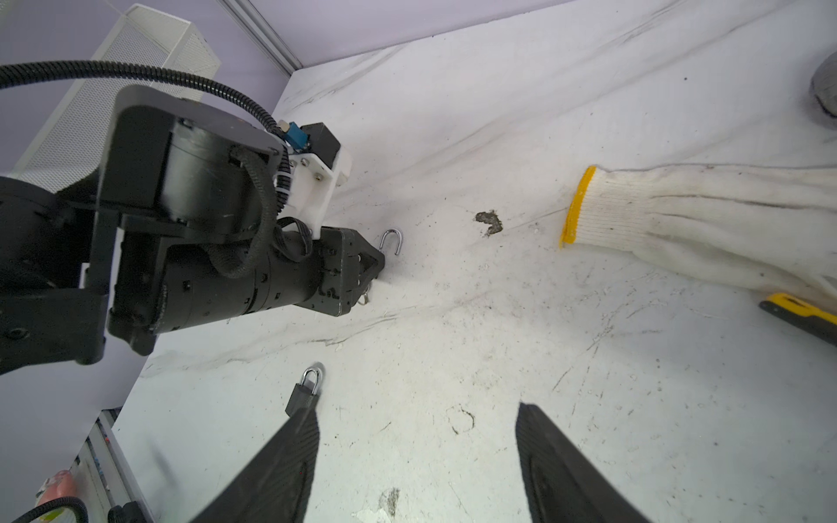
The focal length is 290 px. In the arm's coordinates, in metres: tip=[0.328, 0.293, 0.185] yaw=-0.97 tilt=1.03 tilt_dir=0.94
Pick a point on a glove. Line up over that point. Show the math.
Glove: at (679, 227)
Spot straight below the gripper: (515, 416)
Gap right in the image ≈ 0.134 m
Gap up in the image ≈ 0.108 m
Image right, in the arm's axes = (cos(yaw), sin(yaw)) = (cos(-0.97), sin(-0.97)) = (0.565, -0.825)
Image up, in the arm's axes = (-sin(yaw), cos(yaw)) = (0.825, 0.565)
Move = gap right · image right + gap up · image up = 0.134 · (0.565, -0.825) + 0.108 · (0.825, 0.565) = (0.165, -0.050) m
Target = tip + move = (0.328, 0.293) + (0.165, -0.050) = (0.493, 0.243) m
Distance to move = √(0.165² + (-0.050)²) = 0.172 m
Lined up already (within 0.02 m)? 0.172 ≥ 0.02, so no
